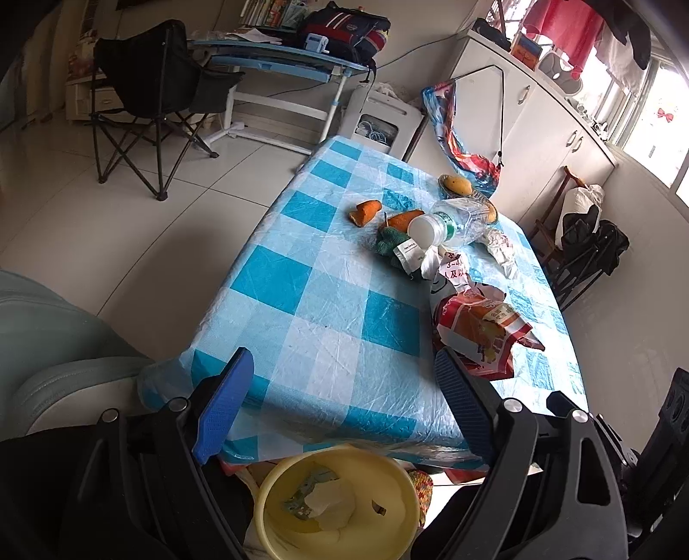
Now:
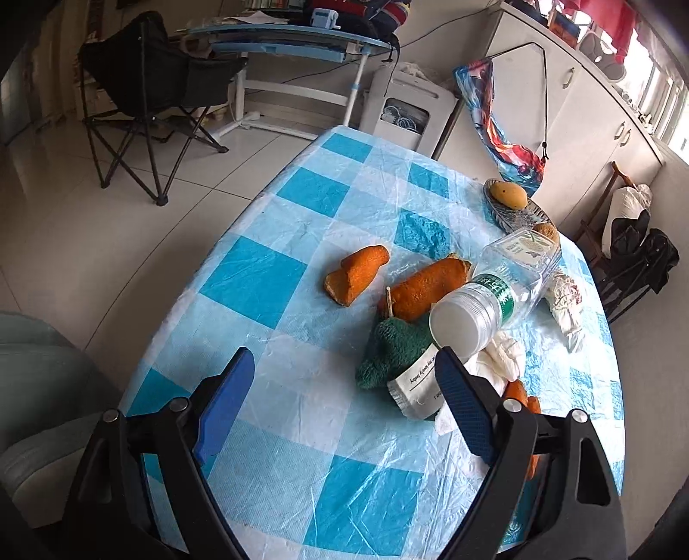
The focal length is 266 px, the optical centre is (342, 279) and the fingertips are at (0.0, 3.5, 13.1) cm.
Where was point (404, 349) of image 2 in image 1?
[399, 236]
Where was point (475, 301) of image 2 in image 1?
[433, 219]
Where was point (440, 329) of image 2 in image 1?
[414, 233]
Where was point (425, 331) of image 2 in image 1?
[406, 235]
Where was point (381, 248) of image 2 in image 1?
[377, 201]
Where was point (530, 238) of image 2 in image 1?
[466, 200]
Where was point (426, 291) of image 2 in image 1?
[404, 221]
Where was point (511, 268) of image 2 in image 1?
[451, 210]
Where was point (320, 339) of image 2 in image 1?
[351, 239]
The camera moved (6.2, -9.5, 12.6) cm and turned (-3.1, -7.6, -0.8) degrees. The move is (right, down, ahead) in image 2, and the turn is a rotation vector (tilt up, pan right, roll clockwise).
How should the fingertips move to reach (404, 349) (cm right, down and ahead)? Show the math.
Same point in image 1: (399, 236)
Lens distortion: small
Without the rotation = (399, 236) rotated by (3.1, 7.6, 0.8) degrees = (439, 220)
Disparity in y = 220 - 349 = -129 px
Pixels from centre = 220 - 279 = -59 px
Depth = (focal length * move down - pixels from centre * move ahead) / disparity = (266 * (-9.5) - (-59) * 12.6) / (-129) = (-2527 - (-743.4)) / (-129) = -1783.6 / (-129) = 13.8 cm
Right of the camera ~ 3.3 cm
Down from the camera ~ 3.8 cm
Offset = (right, down, depth) - fingertips = (3.3, 3.8, 13.8) - (0.0, 3.5, 13.1) = (3.3, 0.3, 0.7) cm
Between the fingers? maybe
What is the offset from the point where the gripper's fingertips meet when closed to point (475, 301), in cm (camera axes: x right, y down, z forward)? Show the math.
Same point in image 1: (433, 219)
Lens distortion: too large to triangulate
Depth ~ 13.8 cm
Right of the camera ~ 7.6 cm
Down from the camera ~ 1.3 cm
Offset = (right, down, depth) - fingertips = (7.6, 1.3, 13.8) - (0.0, 3.5, 13.1) = (7.6, -2.2, 0.7) cm
Between the fingers? no
